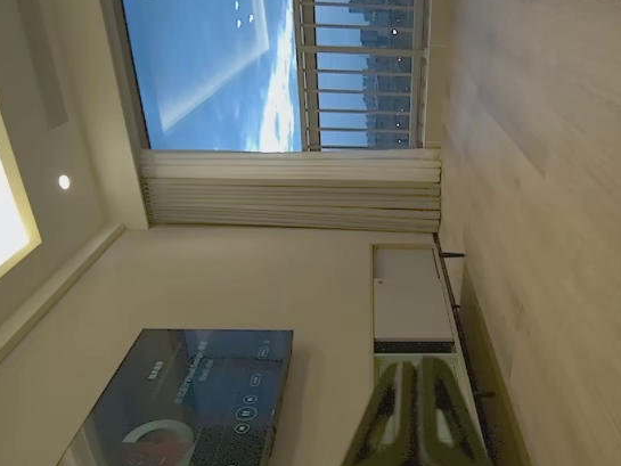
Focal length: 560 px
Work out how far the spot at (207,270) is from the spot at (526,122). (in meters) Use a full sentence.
The spot at (207,270) and the spot at (526,122) sit about 2.44 m from each other.

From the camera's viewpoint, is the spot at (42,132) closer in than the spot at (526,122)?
No.

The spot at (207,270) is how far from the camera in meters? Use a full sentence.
In camera coordinates, the spot at (207,270) has a depth of 3.74 m.

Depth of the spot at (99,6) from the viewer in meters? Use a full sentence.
The spot at (99,6) lies at roughly 4.11 m from the camera.

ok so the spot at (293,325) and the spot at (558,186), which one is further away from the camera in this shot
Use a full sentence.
Between the spot at (293,325) and the spot at (558,186), the greater distance from the camera belongs to the spot at (293,325).

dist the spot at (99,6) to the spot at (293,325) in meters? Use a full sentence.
The distance of the spot at (99,6) from the spot at (293,325) is about 2.57 m.

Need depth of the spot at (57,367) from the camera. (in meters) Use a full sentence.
Seen from the camera, the spot at (57,367) lies at a depth of 2.89 m.

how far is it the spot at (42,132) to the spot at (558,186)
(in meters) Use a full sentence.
The distance separating the spot at (42,132) and the spot at (558,186) is roughly 3.55 m.

